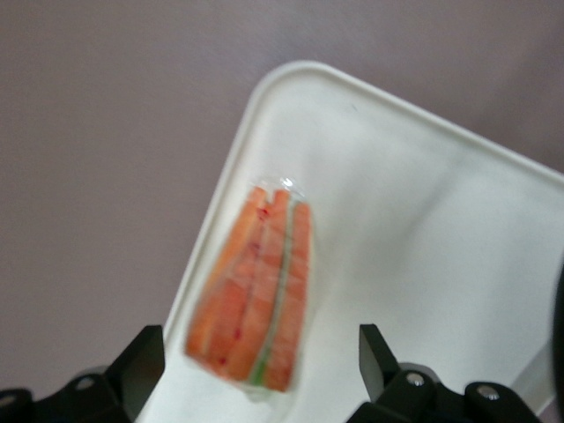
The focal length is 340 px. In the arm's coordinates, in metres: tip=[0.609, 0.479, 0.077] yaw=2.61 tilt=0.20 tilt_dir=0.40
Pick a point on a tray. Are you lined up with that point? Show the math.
Tray: pixel (422, 228)
Going straight down, the gripper lands at: (280, 276)
Offset right in the image: about 0.086 m
Offset up in the image: about 0.023 m
Image right, in the arm's axes = (cos(yaw), sin(yaw)) = (cos(2.61), sin(2.61)) = (-0.862, 0.507)
Image up, in the arm's axes = (-sin(yaw), cos(yaw)) = (-0.507, -0.862)
Move = offset right * image right + offset up * image up = 0.086 * (-0.862, 0.507) + 0.023 * (-0.507, -0.862) = (-0.086, 0.024) m
Target = tip + move = (0.609, 0.479) + (-0.086, 0.024) = (0.523, 0.503) m
Distance to move = sqrt((-0.086)^2 + 0.024^2) = 0.089 m
Lined up (within 0.02 m)? 0.089 >= 0.02, so no
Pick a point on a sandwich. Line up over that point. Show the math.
Sandwich: pixel (258, 296)
Going straight down, the gripper lands at: (280, 276)
Offset right in the image: about -0.012 m
Offset up in the image: about -0.008 m
Image right, in the arm's axes = (cos(yaw), sin(yaw)) = (cos(2.61), sin(2.61)) = (-0.862, 0.507)
Image up, in the arm's axes = (-sin(yaw), cos(yaw)) = (-0.507, -0.862)
Move = offset right * image right + offset up * image up = -0.012 * (-0.862, 0.507) + (-0.008) * (-0.507, -0.862) = (0.014, 0.001) m
Target = tip + move = (0.609, 0.479) + (0.014, 0.001) = (0.623, 0.480) m
Distance to move = sqrt(0.014^2 + 0.001^2) = 0.014 m
Lined up before moving (within 0.02 m)? 0.014 < 0.02, so yes
